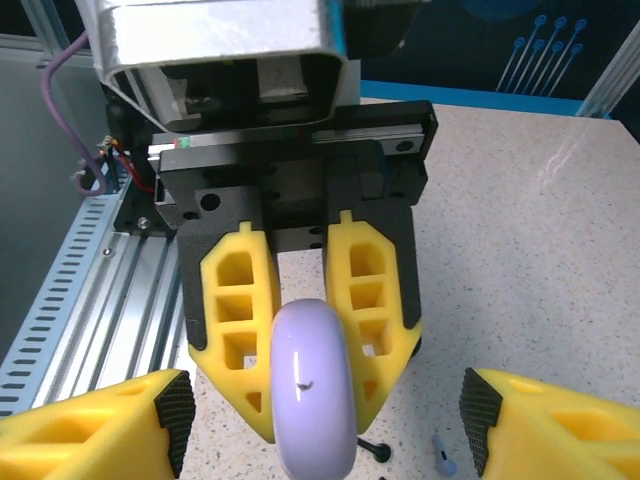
what depth is the case near column 312, row 385 at
Give it in centimetres.
About 9.2cm
Could you figure out which of pixel column 571, row 40 and the lavender earbud near column 443, row 456 is farther away?
Pixel column 571, row 40
So how much further back is the aluminium rail near column 90, row 290 than the black earbud near column 377, row 450, then (centimetres)?
About 7.3cm
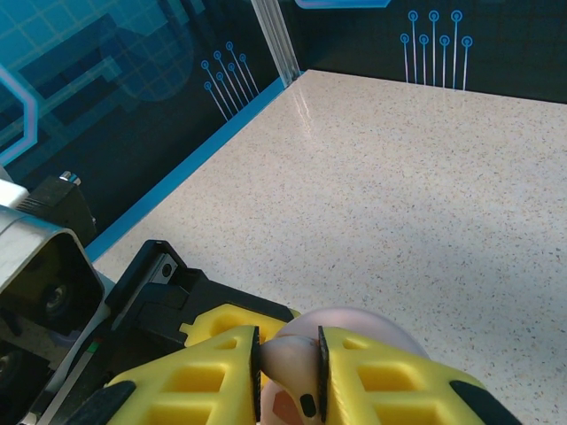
what depth is the pale pink earbud near column 291, row 359 at
Give it in centimetres.
About 8.4cm
Could you figure out which of the case lid near column 376, row 323 and pixel column 32, row 183 is farther away?
Pixel column 32, row 183
So how much further back is pixel column 492, row 374 than pixel column 60, row 235, then (centimetres)?
About 25.3cm
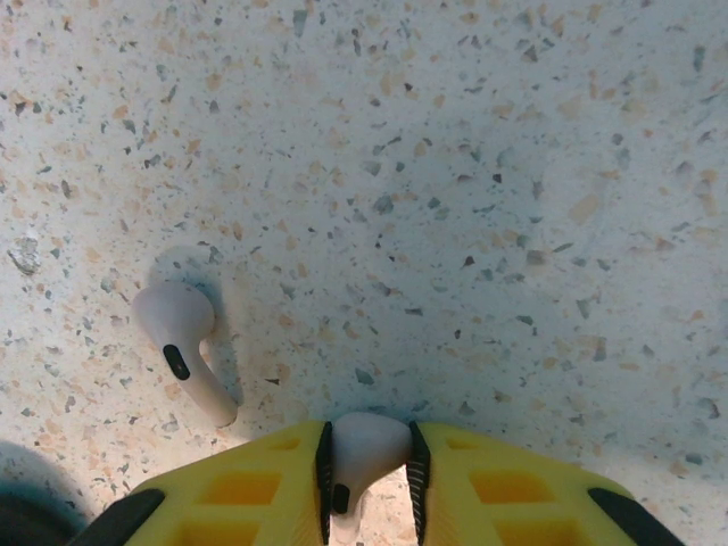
what depth is pixel column 81, row 159 at
Give it in centimetres.
About 9.3cm
Could you figure out which of the tabletop near column 478, row 171 and pixel column 116, row 363 is farther away?
Pixel column 116, row 363
